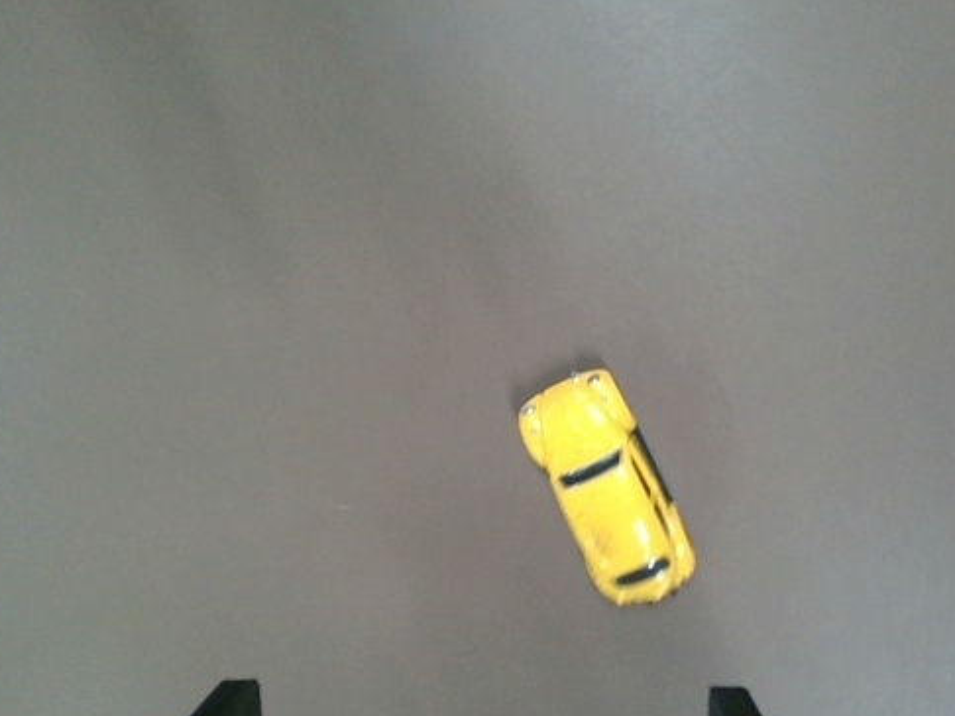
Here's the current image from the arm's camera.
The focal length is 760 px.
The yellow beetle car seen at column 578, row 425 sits 31.5 cm from the camera.
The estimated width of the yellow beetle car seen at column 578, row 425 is 4.3 cm.
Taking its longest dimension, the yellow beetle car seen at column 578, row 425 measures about 10.2 cm.
